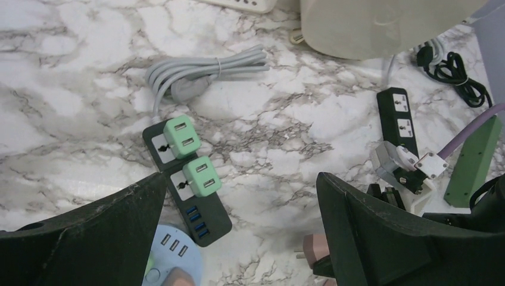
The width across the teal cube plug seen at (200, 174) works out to 34 millimeters.
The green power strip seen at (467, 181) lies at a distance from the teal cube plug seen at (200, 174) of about 544 millimeters.
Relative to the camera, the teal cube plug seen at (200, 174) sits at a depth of 271 millimeters.
